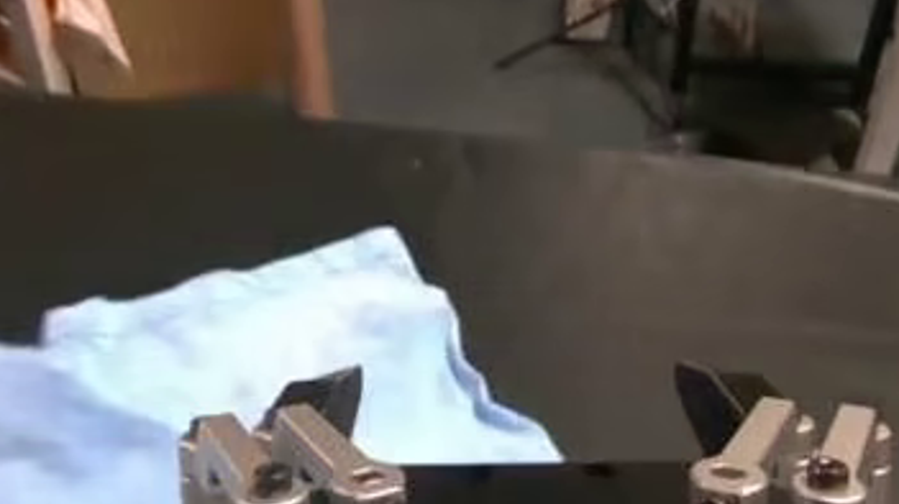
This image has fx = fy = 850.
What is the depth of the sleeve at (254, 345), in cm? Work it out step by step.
Real span ≈ 17.7 cm
Endpoints: (42, 345), (462, 345)
Span in the image = 462 - 42 = 420 px
Depth = focal length · real span / span in the image = 850 · 17.7 / 420 = 35.8 cm
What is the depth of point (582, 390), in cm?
35.1
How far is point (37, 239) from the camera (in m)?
0.426
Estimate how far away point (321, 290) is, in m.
0.388
